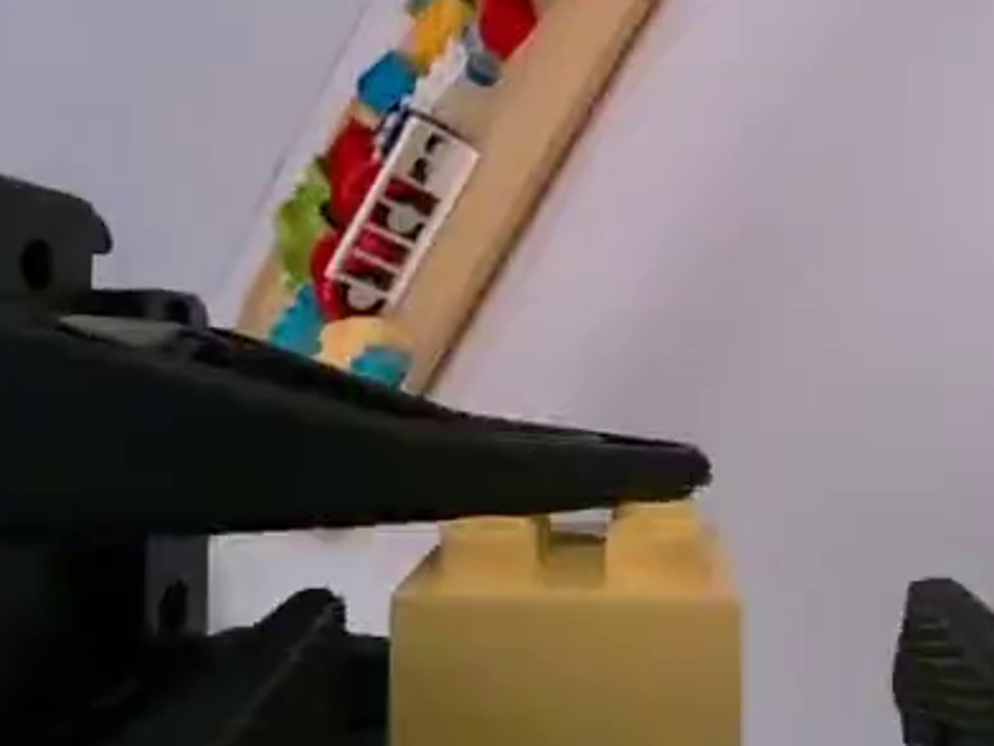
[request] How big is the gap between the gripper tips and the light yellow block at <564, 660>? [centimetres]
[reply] 1.5
